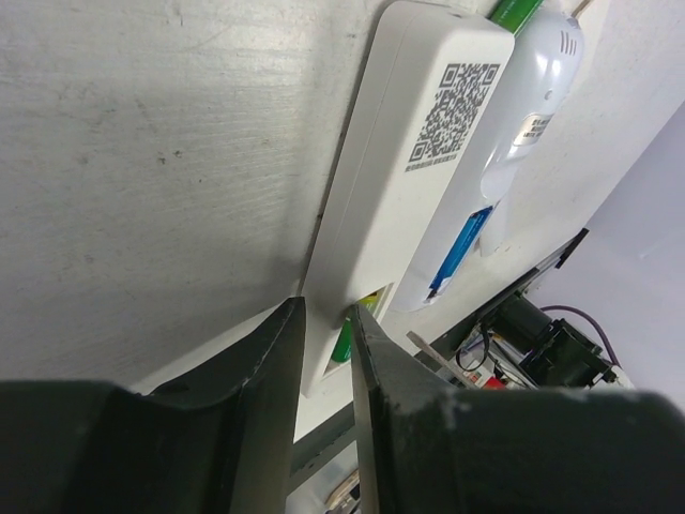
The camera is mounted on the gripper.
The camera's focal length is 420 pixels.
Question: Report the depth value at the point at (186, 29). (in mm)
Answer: 70mm

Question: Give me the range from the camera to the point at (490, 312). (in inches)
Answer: 20.5in

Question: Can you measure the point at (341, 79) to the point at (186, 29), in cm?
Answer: 4.2cm

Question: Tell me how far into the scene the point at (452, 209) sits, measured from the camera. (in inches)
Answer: 6.8in

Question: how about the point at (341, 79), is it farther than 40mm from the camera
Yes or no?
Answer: yes

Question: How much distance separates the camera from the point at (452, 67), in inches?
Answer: 3.7in

